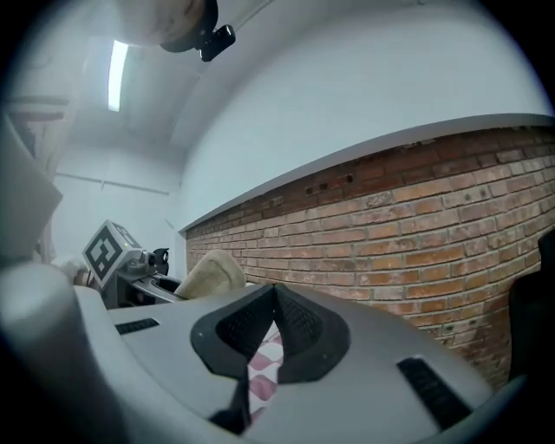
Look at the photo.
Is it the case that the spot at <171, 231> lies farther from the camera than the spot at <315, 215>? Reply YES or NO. YES
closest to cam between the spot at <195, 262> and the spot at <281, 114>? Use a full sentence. Of the spot at <195, 262> and the spot at <281, 114>, nearest the camera position is the spot at <281, 114>.
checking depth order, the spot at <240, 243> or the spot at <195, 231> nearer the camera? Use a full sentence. Of the spot at <240, 243> and the spot at <195, 231>, the camera is closer to the spot at <240, 243>.
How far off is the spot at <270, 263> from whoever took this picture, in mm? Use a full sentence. The camera is separated from the spot at <270, 263> by 721 mm.
